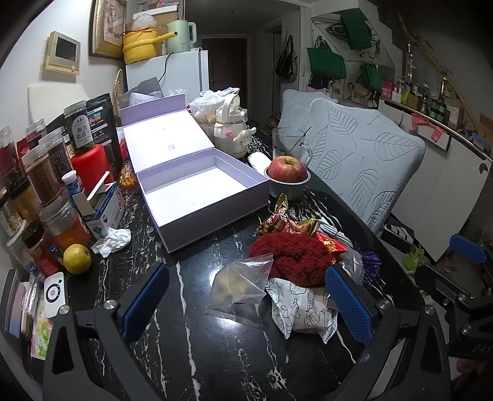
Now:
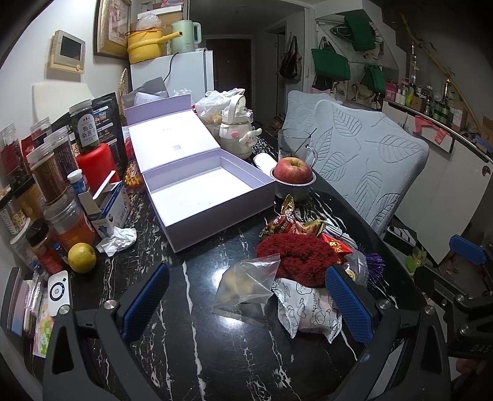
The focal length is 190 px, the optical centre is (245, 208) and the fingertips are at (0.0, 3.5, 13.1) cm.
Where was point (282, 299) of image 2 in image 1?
[275, 300]
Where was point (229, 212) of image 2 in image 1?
[223, 211]
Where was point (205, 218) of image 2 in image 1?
[198, 218]
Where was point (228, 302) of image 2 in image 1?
[222, 302]
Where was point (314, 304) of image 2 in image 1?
[307, 304]
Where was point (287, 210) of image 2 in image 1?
[281, 209]
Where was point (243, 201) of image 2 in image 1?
[237, 200]
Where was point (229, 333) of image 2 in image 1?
[223, 333]
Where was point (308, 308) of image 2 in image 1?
[302, 309]
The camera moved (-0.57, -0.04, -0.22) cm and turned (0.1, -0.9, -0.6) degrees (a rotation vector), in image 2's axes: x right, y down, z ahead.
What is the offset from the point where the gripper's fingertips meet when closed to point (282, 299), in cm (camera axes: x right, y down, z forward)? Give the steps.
In image 1: (275, 300)
Lens distortion: small
With the camera's turn undone = (275, 300) rotated by (-0.1, 0.9, 0.6) degrees = (277, 301)
Disparity in x = 277 - 282 = -5 px, too small to triangulate
Estimated depth ~ 20.4 cm
Right of the camera ~ 4.4 cm
Down from the camera ~ 10.9 cm
Offset = (right, down, depth) - fingertips = (4.4, 10.9, 20.4) - (0.0, 3.5, 13.1) = (4.4, 7.4, 7.3) cm
Between the fingers? no
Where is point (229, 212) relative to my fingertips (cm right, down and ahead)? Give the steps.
In image 1: (223, 211)
Lens distortion: small
With the camera's turn undone = (223, 211) rotated by (-0.1, 0.9, 0.6) degrees = (226, 211)
Disparity in x = 226 - 229 = -3 px, too small to triangulate
Estimated depth ~ 32.5 cm
Right of the camera = (x - centre x) * depth / focal length = (229 - 245) * 32.5 / 190 = -2.7 cm
Down from the camera = (y - centre y) * depth / focal length = (212 - 208) * 32.5 / 190 = 0.7 cm
Offset = (right, down, depth) - fingertips = (-2.7, 0.7, 32.5) - (0.0, 3.5, 13.1) = (-2.7, -2.8, 19.4) cm
Between the fingers? no
